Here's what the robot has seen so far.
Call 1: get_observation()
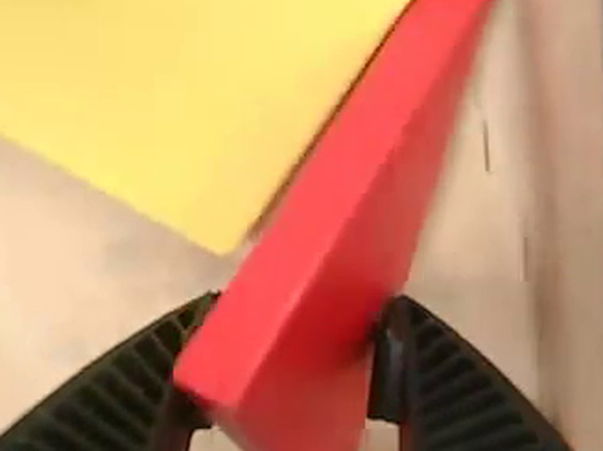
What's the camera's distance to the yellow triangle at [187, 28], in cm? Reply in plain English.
Its depth is about 11.6cm.
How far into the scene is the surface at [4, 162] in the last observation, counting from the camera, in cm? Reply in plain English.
It's about 13.0cm away.
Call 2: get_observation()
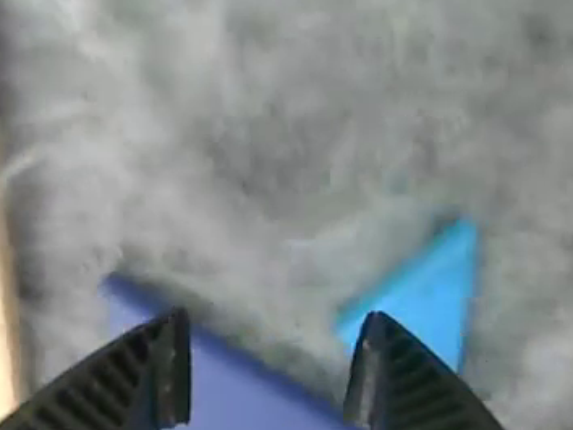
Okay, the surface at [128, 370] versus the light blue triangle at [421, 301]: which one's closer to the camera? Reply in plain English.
The surface at [128, 370] sits closer.
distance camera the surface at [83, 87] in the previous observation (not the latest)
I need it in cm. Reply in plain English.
The surface at [83, 87] in the previous observation (not the latest) sits about 11.8cm away.
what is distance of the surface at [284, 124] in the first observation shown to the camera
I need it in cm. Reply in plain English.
It's about 12.4cm away.
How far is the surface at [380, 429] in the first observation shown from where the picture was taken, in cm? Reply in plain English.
Roughly 15.5cm from the viewpoint.
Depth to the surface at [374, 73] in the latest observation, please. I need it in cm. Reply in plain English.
Looks like 13.6cm.
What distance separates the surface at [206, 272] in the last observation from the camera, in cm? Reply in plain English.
Roughly 14.9cm from the viewpoint.
